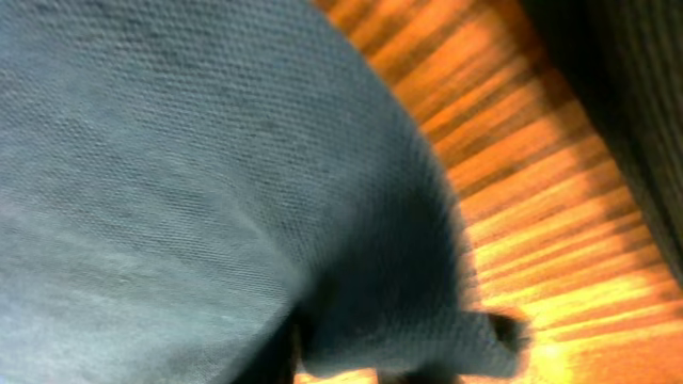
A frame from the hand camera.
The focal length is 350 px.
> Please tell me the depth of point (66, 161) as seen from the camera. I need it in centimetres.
roughly 6.5 centimetres
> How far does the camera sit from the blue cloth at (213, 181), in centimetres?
roughly 6.7 centimetres
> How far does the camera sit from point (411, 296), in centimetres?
roughly 7.6 centimetres
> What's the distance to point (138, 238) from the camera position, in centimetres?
roughly 8.0 centimetres
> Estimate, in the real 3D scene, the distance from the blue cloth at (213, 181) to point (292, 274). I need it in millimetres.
roughly 32 millimetres
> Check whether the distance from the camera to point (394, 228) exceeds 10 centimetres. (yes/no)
no
